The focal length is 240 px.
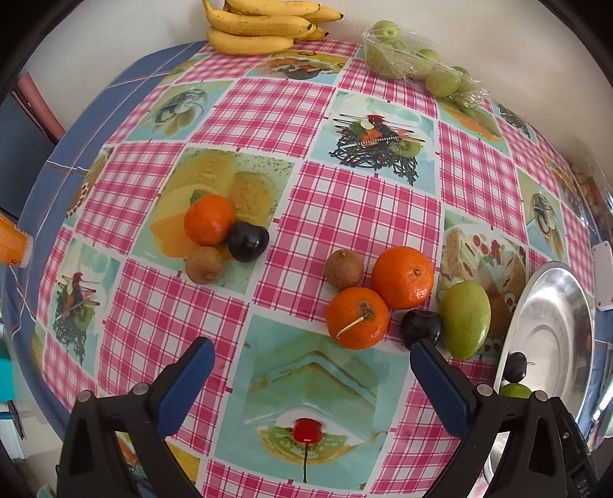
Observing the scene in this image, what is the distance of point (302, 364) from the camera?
142mm

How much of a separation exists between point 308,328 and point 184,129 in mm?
236

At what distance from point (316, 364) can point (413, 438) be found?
9.7cm

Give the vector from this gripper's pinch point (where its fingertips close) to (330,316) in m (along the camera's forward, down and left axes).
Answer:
(0.000, -0.009, -0.011)

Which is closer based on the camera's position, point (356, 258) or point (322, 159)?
point (356, 258)

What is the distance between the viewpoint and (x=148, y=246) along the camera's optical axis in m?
0.161

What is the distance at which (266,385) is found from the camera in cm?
13.8

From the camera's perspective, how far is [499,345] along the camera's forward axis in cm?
14.6

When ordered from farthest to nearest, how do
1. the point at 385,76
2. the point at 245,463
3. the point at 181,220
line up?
1. the point at 385,76
2. the point at 181,220
3. the point at 245,463

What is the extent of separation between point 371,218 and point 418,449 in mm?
184

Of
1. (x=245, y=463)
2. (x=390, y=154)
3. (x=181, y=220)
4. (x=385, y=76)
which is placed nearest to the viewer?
(x=245, y=463)

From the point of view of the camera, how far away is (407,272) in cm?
12.7

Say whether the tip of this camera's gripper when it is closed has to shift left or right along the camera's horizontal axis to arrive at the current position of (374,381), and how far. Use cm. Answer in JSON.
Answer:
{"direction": "right", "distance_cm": 4.3}

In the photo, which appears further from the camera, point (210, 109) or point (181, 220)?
point (210, 109)

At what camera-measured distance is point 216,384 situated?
0.447 ft

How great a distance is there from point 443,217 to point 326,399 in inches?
6.61

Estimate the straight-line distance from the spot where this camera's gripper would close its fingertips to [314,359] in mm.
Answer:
27

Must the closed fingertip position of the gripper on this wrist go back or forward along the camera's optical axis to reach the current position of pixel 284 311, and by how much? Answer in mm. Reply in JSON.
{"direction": "forward", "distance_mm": 21}

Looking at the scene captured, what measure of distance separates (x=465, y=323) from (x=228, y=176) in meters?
0.207

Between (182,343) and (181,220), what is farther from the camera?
(181,220)

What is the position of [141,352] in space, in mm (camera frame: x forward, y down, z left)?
(138, 63, 130)

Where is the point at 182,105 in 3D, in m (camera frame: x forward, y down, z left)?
(0.206, -0.204, 0.158)

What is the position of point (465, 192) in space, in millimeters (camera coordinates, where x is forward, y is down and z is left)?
(182, -74, -149)

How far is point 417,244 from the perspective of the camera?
16.6 centimetres

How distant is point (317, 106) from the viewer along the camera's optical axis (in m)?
0.201

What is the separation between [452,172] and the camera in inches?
7.35

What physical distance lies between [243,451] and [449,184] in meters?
0.279
